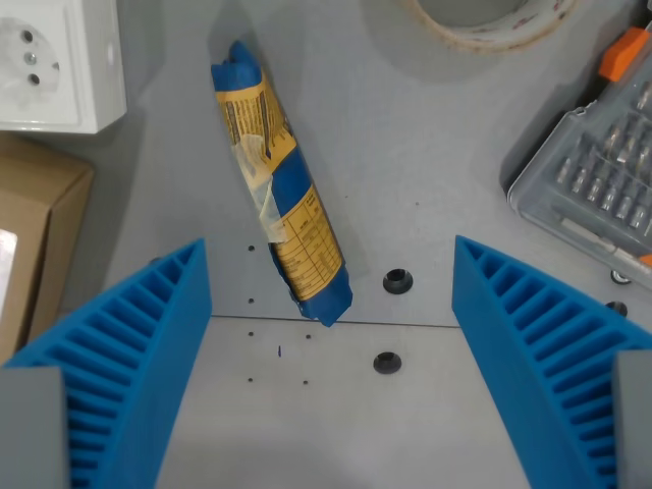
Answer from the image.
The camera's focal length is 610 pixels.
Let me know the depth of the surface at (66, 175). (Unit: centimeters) About 30.8 centimeters.
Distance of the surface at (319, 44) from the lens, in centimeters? About 30.9 centimeters.
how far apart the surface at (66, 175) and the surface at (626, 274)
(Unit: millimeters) About 305 millimeters.
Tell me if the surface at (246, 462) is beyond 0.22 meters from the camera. Yep.
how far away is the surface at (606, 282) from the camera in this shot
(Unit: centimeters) About 37.3 centimeters.
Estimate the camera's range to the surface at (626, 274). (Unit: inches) About 13.8 inches.
